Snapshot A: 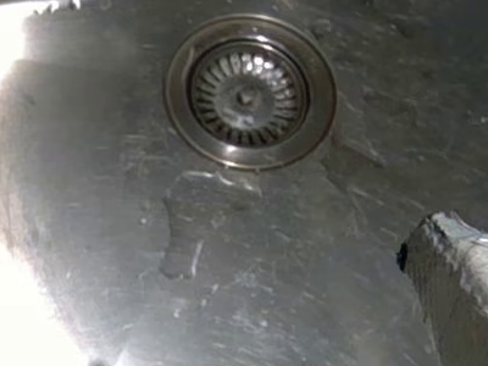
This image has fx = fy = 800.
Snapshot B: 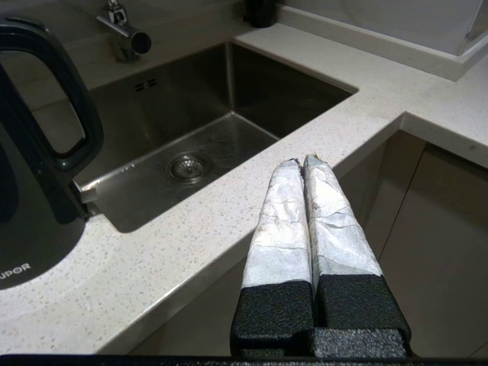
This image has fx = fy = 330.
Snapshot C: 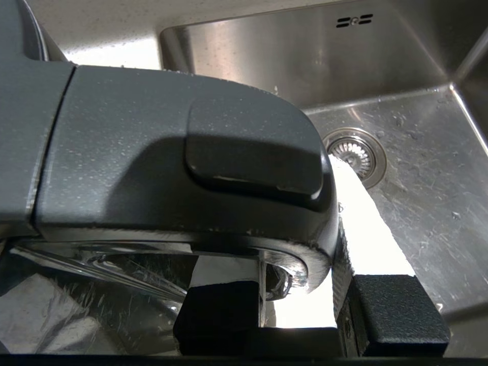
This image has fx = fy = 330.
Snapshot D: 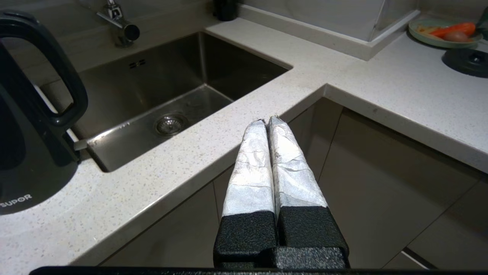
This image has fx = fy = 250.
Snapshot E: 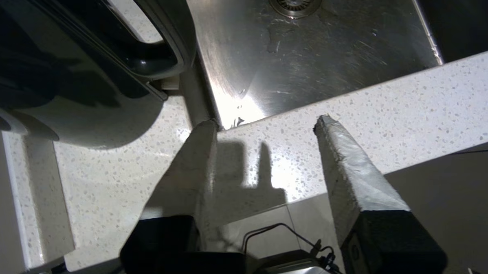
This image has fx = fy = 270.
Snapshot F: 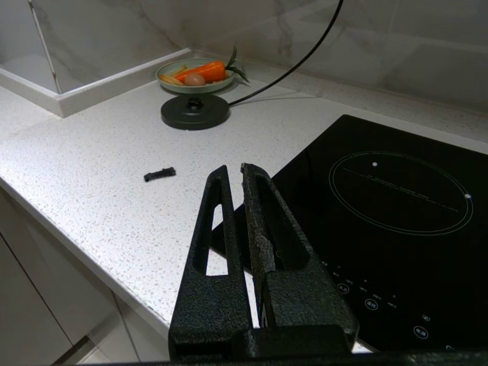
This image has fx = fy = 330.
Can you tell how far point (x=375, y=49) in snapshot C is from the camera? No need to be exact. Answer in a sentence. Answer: The distance between the lens and point (x=375, y=49) in snapshot C is 0.45m.
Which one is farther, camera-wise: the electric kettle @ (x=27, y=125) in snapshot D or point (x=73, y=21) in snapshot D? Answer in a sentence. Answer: Between the electric kettle @ (x=27, y=125) in snapshot D and point (x=73, y=21) in snapshot D, the one lying at greater depth is point (x=73, y=21) in snapshot D.
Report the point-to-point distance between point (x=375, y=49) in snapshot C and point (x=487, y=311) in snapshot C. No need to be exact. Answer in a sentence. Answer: The estimated distance from point (x=487, y=311) in snapshot C to point (x=375, y=49) in snapshot C is 0.40m.
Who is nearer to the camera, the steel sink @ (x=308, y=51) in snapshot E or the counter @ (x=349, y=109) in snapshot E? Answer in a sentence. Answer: Between the steel sink @ (x=308, y=51) in snapshot E and the counter @ (x=349, y=109) in snapshot E, the one closer to the camera is the counter.
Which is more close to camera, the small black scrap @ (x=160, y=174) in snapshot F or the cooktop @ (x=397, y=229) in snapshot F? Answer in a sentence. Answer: Weighing the small black scrap @ (x=160, y=174) in snapshot F against the cooktop @ (x=397, y=229) in snapshot F for camera distance, the nearer is the cooktop.
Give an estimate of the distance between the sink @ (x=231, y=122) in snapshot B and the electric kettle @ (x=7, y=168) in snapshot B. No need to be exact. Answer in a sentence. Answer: The straight-line distance between the sink @ (x=231, y=122) in snapshot B and the electric kettle @ (x=7, y=168) in snapshot B is 0.65m.
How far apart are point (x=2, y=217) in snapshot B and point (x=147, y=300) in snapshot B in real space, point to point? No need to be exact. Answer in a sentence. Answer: Measured point to point, point (x=2, y=217) in snapshot B and point (x=147, y=300) in snapshot B are 0.15m apart.
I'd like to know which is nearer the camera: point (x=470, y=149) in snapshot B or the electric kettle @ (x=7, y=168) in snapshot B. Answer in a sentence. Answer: Between point (x=470, y=149) in snapshot B and the electric kettle @ (x=7, y=168) in snapshot B, the lens is nearest to the electric kettle @ (x=7, y=168) in snapshot B.
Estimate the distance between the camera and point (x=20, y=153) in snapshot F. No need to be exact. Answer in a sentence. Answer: As far as I can tell, point (x=20, y=153) in snapshot F is 0.55m from the camera.
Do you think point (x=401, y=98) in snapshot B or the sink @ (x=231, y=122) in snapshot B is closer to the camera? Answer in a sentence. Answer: Between point (x=401, y=98) in snapshot B and the sink @ (x=231, y=122) in snapshot B, the one more in the foreground is point (x=401, y=98) in snapshot B.
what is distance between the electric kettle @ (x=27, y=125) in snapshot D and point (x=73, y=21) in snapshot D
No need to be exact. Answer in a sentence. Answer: Measured point to point, the electric kettle @ (x=27, y=125) in snapshot D and point (x=73, y=21) in snapshot D are 0.49m apart.
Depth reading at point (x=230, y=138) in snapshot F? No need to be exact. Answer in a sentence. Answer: Point (x=230, y=138) in snapshot F is at a depth of 0.60m.
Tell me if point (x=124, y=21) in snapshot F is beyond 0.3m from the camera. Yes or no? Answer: yes
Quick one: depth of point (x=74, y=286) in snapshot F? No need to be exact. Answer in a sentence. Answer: The image puts point (x=74, y=286) in snapshot F at a depth of 0.70m.
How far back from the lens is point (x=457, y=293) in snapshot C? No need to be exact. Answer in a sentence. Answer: The camera is separated from point (x=457, y=293) in snapshot C by 0.45m.
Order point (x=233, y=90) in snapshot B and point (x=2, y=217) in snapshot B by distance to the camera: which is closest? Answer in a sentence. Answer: Of point (x=2, y=217) in snapshot B and point (x=233, y=90) in snapshot B, the one nearer the lens is point (x=2, y=217) in snapshot B.
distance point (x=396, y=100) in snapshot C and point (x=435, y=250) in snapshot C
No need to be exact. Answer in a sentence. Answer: In the real scene, point (x=396, y=100) in snapshot C and point (x=435, y=250) in snapshot C are separated by 0.26m, point to point.
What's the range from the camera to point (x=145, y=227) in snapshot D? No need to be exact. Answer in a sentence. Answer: The camera sees point (x=145, y=227) in snapshot D at a depth of 0.36m.
